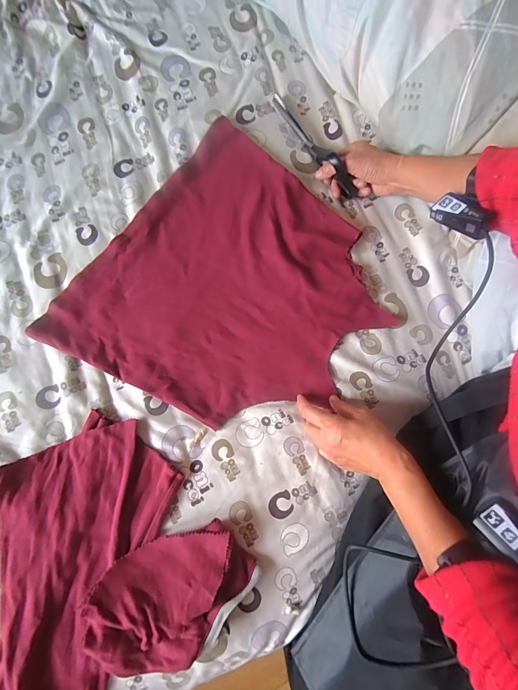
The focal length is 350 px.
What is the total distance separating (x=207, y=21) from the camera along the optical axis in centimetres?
64.5

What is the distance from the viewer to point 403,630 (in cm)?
38.7

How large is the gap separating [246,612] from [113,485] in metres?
0.252

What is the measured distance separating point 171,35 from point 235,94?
0.598 ft

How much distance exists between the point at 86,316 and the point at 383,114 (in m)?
0.538

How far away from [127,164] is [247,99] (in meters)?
0.237

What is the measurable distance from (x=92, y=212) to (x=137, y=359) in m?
0.262

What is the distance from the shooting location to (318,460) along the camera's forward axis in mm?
497

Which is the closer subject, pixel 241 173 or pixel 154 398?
pixel 154 398

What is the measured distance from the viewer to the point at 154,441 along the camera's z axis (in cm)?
50.0

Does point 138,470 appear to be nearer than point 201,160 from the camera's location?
Yes

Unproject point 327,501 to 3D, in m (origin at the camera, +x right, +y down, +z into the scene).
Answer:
(0.098, 0.225, 0.490)

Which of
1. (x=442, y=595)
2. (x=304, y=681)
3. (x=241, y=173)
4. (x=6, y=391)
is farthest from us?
(x=241, y=173)

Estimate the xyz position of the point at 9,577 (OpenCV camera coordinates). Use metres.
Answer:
(-0.315, 0.293, 0.434)

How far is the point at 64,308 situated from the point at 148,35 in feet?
1.743

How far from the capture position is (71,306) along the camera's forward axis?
21.19 inches

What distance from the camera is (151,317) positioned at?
0.544 m

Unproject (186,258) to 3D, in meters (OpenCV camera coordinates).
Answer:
(-0.117, -0.139, 0.566)

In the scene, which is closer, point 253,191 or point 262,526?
point 262,526

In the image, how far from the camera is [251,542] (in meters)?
0.474

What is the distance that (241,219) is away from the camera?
0.567 m

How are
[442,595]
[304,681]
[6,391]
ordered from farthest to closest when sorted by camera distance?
[6,391] > [304,681] > [442,595]

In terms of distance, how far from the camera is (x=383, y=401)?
51.0cm
